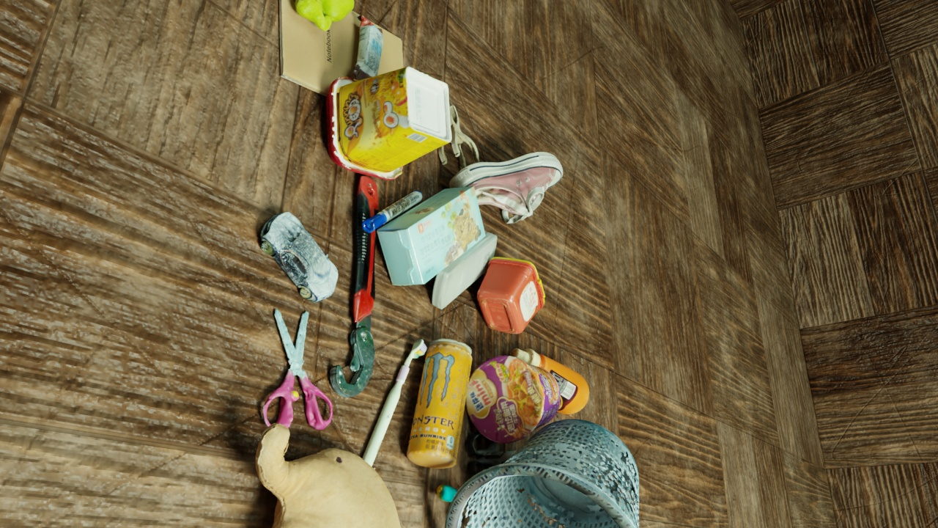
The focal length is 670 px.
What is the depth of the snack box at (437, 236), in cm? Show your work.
Edge pixels: (386, 265), (479, 208)
Real size parallel to the image plane ≈ 14.2 cm
Apparent size = sqrt((479 - 386)^2 + (265 - 208)^2) = 109 px
Distance = focal length * real size / apparent size = 670 * 14.2 / 109 = 87.3 cm
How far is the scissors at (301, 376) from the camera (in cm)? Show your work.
Edge pixels: (277, 309), (267, 426)
Real size parallel to the image plane ≈ 12.0 cm
Apparent size = sqrt((277 - 267)^2 + (426 - 309)^2) = 117 px
Distance = focal length * real size / apparent size = 670 * 12.0 / 117 = 68.7 cm
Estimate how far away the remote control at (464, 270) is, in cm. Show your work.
Edge pixels: (431, 298), (497, 241)
Real size parallel to the image plane ≈ 11.9 cm
Apparent size = sqrt((497 - 431)^2 + (298 - 241)^2) = 87 px
Distance = focal length * real size / apparent size = 670 * 11.9 / 87 = 91.6 cm
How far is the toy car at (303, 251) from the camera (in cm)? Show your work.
Edge pixels: (268, 220), (331, 295)
Real size parallel to the image plane ≈ 10.4 cm
Apparent size = sqrt((331 - 268)^2 + (295 - 220)^2) = 98 px
Distance = focal length * real size / apparent size = 670 * 10.4 / 98 = 71.1 cm
